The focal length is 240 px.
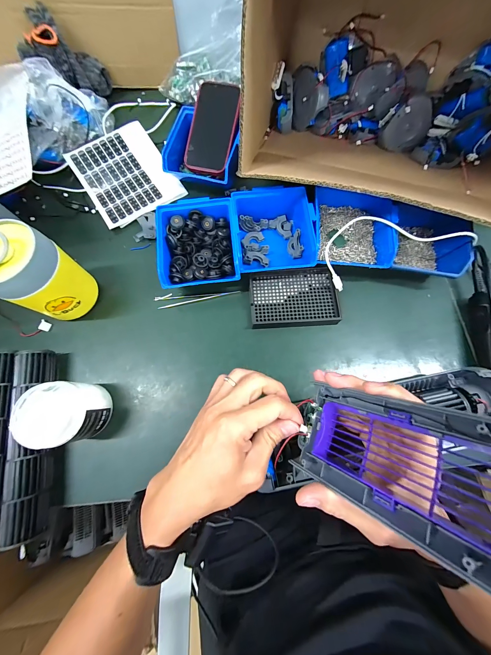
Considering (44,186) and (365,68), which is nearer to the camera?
(365,68)

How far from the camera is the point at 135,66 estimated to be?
538 mm

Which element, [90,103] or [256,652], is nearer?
[256,652]

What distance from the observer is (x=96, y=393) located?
0.33 m

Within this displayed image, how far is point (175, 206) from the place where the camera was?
375 mm

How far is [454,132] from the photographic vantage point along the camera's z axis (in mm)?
399

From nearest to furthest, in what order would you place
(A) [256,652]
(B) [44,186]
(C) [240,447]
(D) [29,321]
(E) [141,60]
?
(C) [240,447]
(A) [256,652]
(D) [29,321]
(B) [44,186]
(E) [141,60]

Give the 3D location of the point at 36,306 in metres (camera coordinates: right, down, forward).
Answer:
(-0.284, -0.028, 0.321)

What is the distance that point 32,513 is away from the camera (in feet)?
0.94

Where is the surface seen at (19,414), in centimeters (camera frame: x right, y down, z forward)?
(-26.3, 10.2, 27.5)

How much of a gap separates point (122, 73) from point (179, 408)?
72.8cm

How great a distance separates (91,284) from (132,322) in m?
0.09

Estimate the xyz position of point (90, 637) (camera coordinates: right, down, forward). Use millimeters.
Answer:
(-133, 267, 204)

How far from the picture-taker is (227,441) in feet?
0.65

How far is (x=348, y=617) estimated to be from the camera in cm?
29.0

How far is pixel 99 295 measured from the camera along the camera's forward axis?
15.76 inches

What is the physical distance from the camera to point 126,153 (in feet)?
1.52

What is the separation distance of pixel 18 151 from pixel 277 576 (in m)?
0.74

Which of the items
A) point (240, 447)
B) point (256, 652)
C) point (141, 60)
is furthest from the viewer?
point (141, 60)

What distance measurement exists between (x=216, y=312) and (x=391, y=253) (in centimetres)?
27.5

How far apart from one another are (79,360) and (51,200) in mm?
325

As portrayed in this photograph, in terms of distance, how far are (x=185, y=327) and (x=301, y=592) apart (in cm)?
39.3
